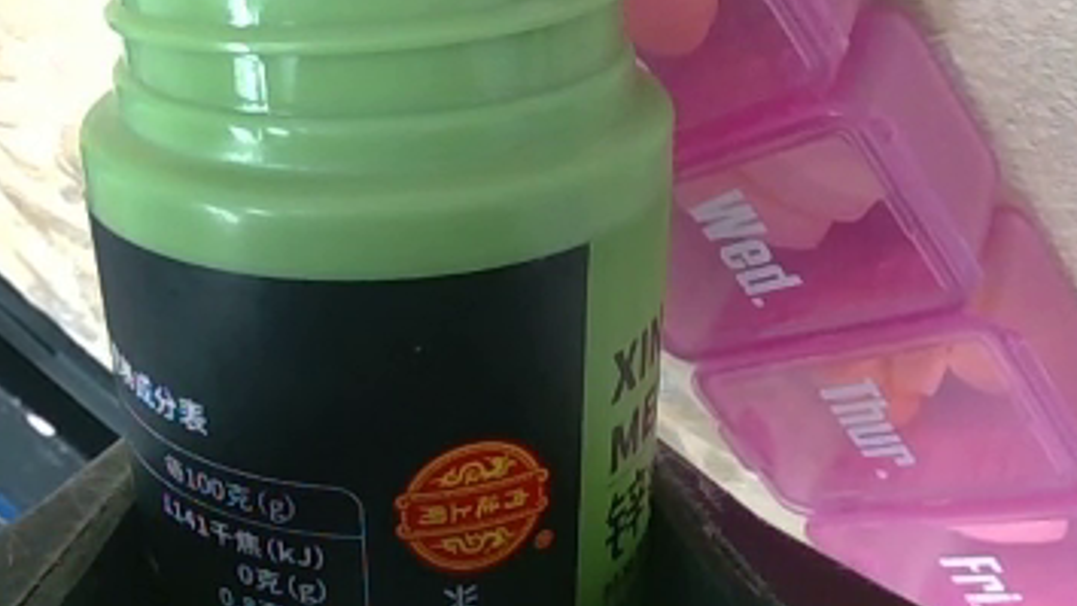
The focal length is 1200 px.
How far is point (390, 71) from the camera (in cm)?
7.9
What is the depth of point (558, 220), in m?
0.084
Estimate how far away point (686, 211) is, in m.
0.129
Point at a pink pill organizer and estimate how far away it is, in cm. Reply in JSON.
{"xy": [883, 330], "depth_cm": 12.8}
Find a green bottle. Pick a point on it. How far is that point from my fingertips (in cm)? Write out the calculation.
Where the fingertips would meet: pixel (405, 449), depth ≈ 14.9 cm
Green bottle: pixel (381, 165), depth ≈ 8.1 cm
Ahead = object depth − fingertip depth = 8.1 − 14.9 = -6.8 cm
Right of the fingertips ≈ -0.1 cm
Down from the fingertips ≈ -2.7 cm
Distance = √(ahead² + right² + down²) = √((-6.8)² + (-0.1)² + (-2.7)²) = 7.3 cm
